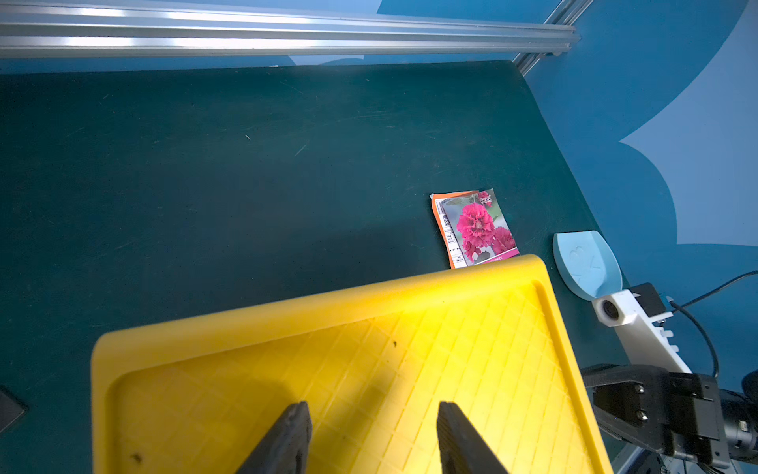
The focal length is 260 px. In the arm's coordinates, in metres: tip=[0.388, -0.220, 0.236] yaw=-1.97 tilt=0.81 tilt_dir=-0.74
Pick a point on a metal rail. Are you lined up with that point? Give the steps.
Metal rail: pixel (124, 28)
Going straight down, the gripper lands at: (363, 393)
Gap right in the image ≈ -0.198 m
Gap up in the image ≈ 0.284 m
Image right, in the arm's axes = (cos(yaw), sin(yaw)) = (cos(-1.97), sin(-1.97)) = (-0.389, -0.921)
Image up, in the arm's axes = (-sin(yaw), cos(yaw)) = (0.921, -0.389)
Move = gap right × image right + gap up × image up = -0.198 × (-0.389, -0.921) + 0.284 × (0.921, -0.389) = (0.339, 0.072) m
New position = tip + move = (0.388, -0.220) + (0.339, 0.072) = (0.727, -0.148) m
Distance to move = √(0.339² + 0.072²) = 0.347 m
Lined up (within 0.02 m)? 0.347 ≥ 0.02, so no
